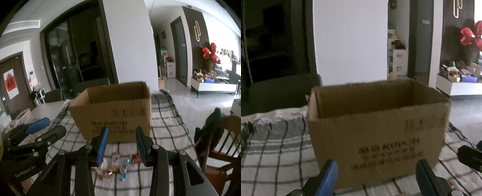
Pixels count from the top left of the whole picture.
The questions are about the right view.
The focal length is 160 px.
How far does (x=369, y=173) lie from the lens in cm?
26.0

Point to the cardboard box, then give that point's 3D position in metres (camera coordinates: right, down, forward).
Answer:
[378, 131], at (0.025, 0.047, 0.229)

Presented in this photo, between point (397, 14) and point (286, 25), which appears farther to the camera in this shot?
point (397, 14)

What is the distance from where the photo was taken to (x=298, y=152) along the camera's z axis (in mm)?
369

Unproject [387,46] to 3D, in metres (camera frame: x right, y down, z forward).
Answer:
(0.212, -0.440, 1.347)

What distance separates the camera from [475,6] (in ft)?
6.379

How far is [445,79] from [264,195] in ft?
7.752

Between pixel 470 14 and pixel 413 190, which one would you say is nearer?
pixel 413 190

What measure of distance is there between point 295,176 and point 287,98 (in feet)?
1.359

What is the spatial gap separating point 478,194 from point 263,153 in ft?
1.690

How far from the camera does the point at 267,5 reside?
3.796ft

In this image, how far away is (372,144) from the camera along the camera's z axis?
0.773 ft

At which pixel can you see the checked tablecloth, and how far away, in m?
[277,166], 0.324 m

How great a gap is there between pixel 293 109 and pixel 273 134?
6.24 inches

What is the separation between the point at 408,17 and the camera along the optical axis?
3116 millimetres

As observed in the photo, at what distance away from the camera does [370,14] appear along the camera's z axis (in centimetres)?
121.7

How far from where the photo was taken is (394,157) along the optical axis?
25.6 cm

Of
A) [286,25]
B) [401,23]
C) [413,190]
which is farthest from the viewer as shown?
[401,23]

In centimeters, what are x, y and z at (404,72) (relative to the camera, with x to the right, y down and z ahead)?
(93.7, -59.5, 357.0)
